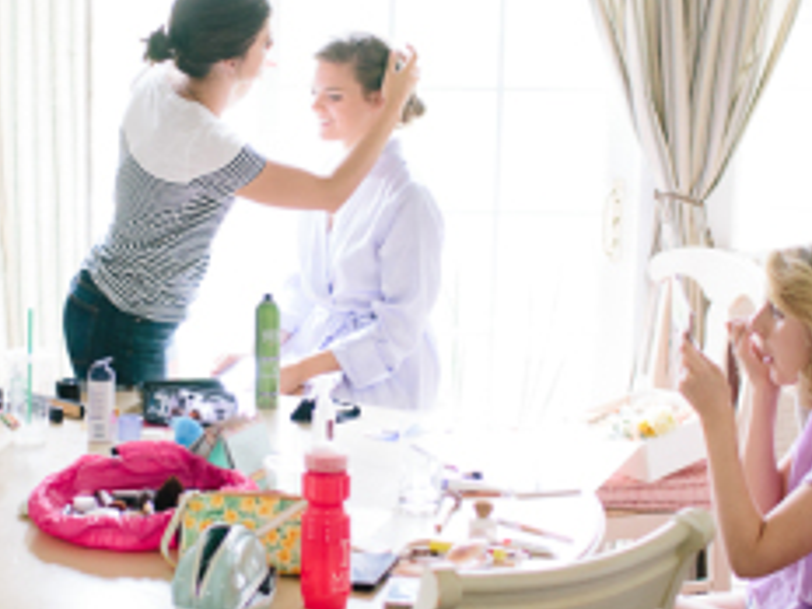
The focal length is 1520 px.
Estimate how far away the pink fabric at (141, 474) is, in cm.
243.6
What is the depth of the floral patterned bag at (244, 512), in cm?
218.4
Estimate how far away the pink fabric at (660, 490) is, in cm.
348.8
